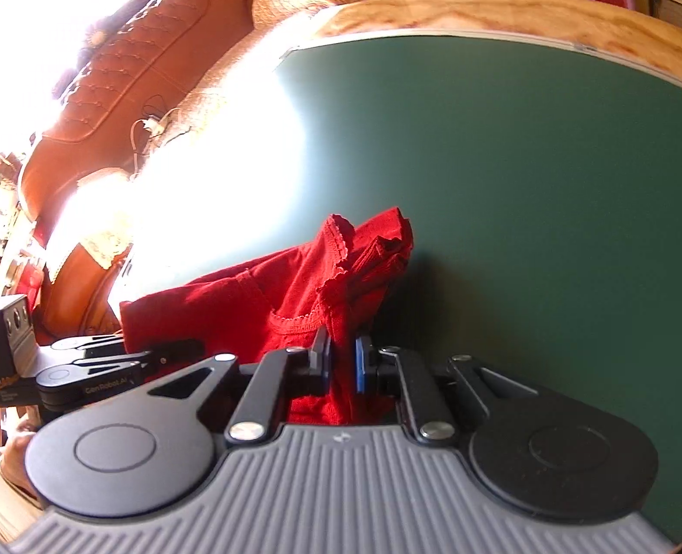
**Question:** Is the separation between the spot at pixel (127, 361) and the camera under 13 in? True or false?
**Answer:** True.

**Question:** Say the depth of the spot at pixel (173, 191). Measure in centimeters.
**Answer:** 48.3

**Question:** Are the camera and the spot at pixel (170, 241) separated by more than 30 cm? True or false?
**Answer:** True.

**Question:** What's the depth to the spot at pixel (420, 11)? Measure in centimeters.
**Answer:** 40.7

